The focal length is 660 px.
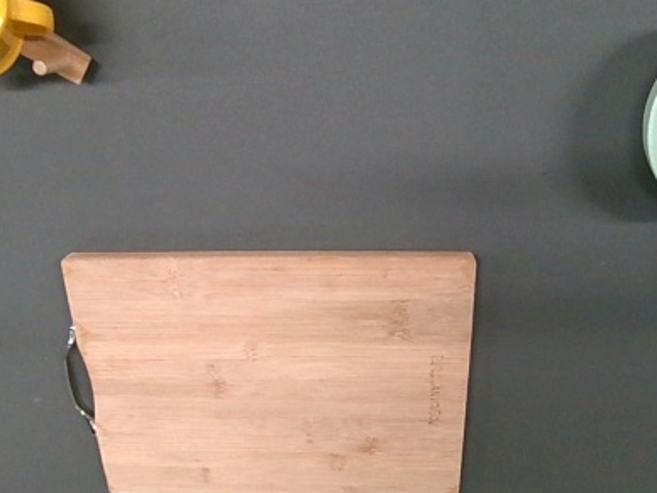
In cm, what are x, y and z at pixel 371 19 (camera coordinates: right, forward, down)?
(3.0, 46.9, -15.5)

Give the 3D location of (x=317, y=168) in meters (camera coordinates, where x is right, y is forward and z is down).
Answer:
(-0.008, 0.504, -0.057)

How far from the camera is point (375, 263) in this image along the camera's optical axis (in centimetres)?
51.2

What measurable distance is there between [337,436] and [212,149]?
26.5 cm

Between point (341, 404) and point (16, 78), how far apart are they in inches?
14.14

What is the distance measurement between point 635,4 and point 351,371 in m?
0.336

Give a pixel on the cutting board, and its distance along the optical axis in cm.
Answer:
[271, 375], 55.0 cm

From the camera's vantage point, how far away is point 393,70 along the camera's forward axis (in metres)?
0.479

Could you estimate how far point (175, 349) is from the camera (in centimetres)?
54.8

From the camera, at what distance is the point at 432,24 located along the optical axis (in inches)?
18.41

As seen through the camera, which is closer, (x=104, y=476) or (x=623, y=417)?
(x=623, y=417)

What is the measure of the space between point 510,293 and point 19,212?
0.400 metres

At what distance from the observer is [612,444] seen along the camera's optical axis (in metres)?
0.563

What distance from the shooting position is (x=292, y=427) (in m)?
0.565

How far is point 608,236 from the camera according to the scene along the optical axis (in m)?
0.506

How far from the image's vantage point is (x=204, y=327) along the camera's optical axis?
54.0 centimetres

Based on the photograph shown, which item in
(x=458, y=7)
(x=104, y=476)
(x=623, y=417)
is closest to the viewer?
(x=458, y=7)

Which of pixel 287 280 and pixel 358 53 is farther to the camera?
pixel 287 280
